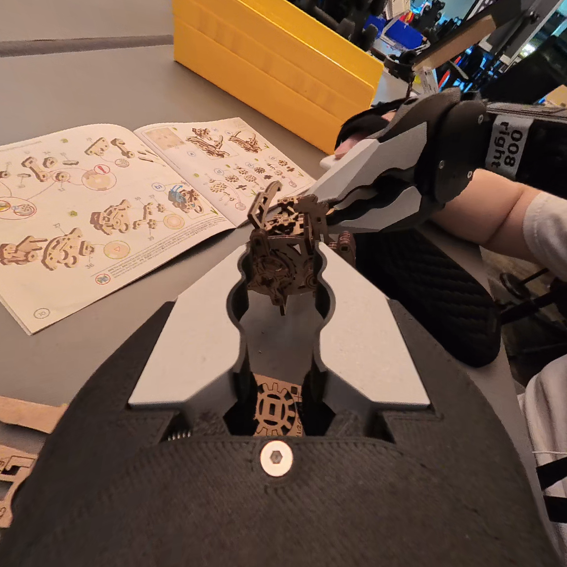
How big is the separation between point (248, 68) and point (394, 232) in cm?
28.7

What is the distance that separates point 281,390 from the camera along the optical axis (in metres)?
0.17

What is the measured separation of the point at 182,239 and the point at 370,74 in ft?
1.60

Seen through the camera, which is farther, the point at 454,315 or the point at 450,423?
the point at 454,315

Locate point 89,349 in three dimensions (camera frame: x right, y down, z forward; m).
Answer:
(-0.103, 0.034, 0.147)

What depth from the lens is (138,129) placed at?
0.835ft

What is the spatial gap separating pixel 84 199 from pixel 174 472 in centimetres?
20.6

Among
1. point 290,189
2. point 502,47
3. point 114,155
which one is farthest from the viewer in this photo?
point 502,47

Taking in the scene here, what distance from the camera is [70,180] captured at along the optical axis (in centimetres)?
19.2

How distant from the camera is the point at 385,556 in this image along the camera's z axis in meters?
0.04

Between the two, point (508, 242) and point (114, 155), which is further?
point (508, 242)

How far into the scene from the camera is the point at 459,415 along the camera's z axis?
6.2 centimetres

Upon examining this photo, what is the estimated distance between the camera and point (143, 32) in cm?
38.4

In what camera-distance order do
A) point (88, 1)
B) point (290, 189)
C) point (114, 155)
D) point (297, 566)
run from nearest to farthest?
point (297, 566) < point (114, 155) < point (290, 189) < point (88, 1)

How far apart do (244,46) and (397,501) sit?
1.455ft

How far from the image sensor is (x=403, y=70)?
121.8 centimetres

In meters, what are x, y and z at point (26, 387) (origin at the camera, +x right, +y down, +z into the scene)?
(-0.119, 0.048, 0.129)

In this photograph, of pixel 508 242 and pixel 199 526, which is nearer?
pixel 199 526

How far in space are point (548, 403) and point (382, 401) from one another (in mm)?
319

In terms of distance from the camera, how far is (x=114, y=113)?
25.8cm

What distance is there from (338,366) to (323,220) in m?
0.09

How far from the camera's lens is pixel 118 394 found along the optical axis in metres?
0.07

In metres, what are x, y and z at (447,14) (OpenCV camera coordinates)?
(2.727, -4.486, 4.261)
